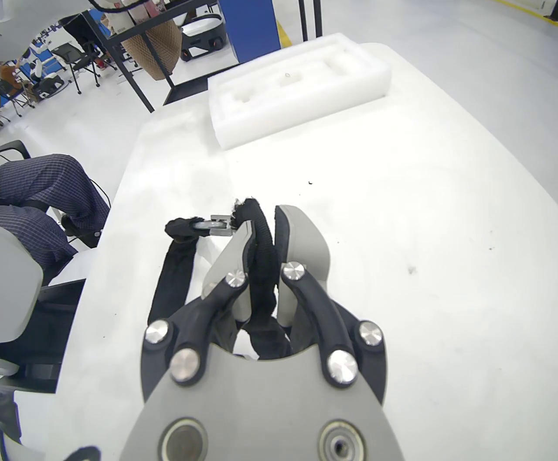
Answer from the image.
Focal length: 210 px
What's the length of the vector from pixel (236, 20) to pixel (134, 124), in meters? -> About 1.34 meters.
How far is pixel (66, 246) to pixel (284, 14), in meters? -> About 3.55 meters.
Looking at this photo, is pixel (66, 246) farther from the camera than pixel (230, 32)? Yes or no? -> No.
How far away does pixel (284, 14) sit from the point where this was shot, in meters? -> About 2.59 meters.
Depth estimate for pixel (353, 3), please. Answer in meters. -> About 2.29 meters.
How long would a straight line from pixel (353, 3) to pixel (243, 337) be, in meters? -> About 3.67 meters.
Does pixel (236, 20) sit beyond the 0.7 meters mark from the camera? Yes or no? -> Yes.
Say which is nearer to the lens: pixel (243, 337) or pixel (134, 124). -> Pixel (243, 337).
